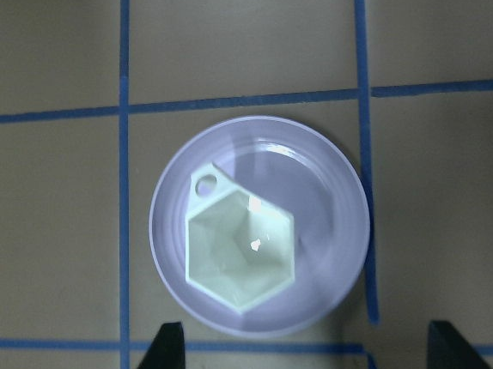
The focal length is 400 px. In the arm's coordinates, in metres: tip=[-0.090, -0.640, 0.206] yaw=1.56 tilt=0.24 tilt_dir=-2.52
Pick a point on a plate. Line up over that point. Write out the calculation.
Plate: at (281, 160)
Spot straight below the gripper: (322, 264)
Offset right in the image ≈ -0.038 m
Offset up in the image ≈ 0.098 m
Image right, in the arm's axes = (cos(yaw), sin(yaw)) = (cos(1.56), sin(1.56)) = (0.011, 1.000)
Image up, in the arm's axes = (-sin(yaw), cos(yaw)) = (-1.000, 0.011)
Move = offset right × image right + offset up × image up = -0.038 × (0.011, 1.000) + 0.098 × (-1.000, 0.011) = (-0.098, -0.037) m
Goal = tip + move = (-0.090, -0.640) + (-0.098, -0.037) = (-0.188, -0.677) m
Length of the move = √((-0.098)² + (-0.037)²) = 0.105 m
Already lined up (within 0.02 m)? 0.105 ≥ 0.02, so no
